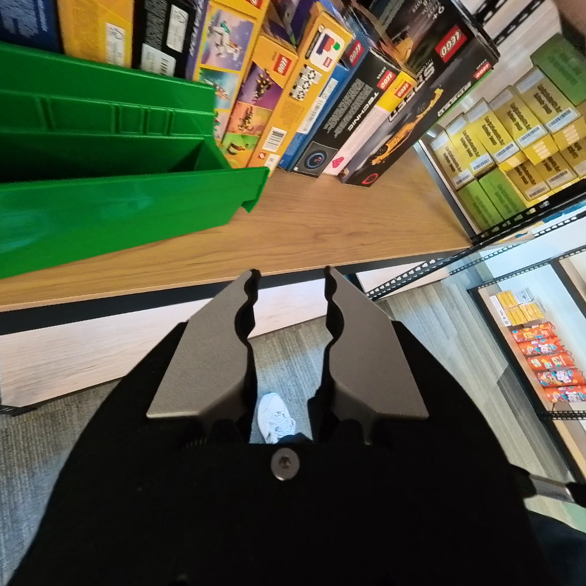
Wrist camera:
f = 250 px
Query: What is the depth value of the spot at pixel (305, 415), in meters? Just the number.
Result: 0.990
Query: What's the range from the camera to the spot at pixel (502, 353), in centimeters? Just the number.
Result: 228.0
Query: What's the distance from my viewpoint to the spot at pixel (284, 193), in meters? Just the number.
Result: 0.401
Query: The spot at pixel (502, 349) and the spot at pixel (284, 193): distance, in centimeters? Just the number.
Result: 281.1
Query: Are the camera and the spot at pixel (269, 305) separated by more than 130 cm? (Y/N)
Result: N
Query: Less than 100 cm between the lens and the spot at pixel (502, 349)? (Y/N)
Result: N
